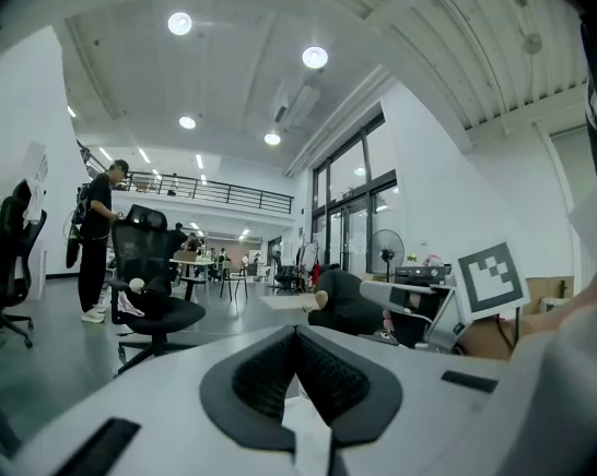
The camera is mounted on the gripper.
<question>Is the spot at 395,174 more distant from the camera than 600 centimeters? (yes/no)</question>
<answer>No</answer>
